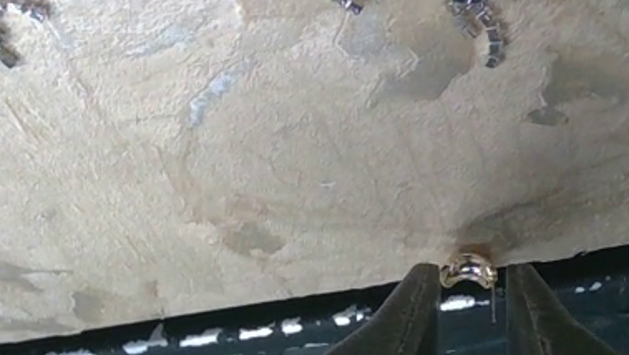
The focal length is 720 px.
the spot at [299, 282] depth value ... 18cm
estimated depth of the spot at [168, 199] ... 16cm
the spot at [22, 289] depth estimate ... 20cm
the spot at [399, 38]/the spot at [15, 140] farther from lens ... the spot at [15, 140]
